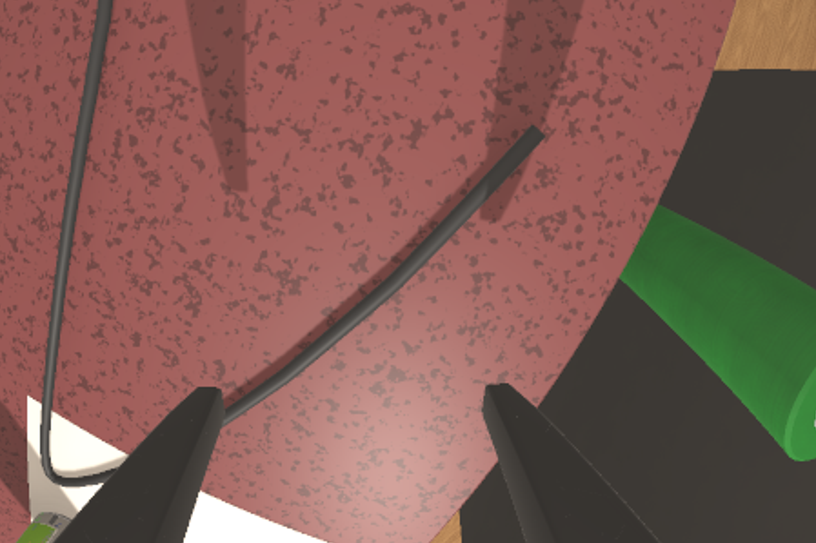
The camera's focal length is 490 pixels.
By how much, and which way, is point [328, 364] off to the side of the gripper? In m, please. 0.01 metres left
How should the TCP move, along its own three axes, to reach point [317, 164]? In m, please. 0.01 metres left, 0.07 metres up, 0.06 metres forward
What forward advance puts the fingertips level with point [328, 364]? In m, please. 0.06 metres
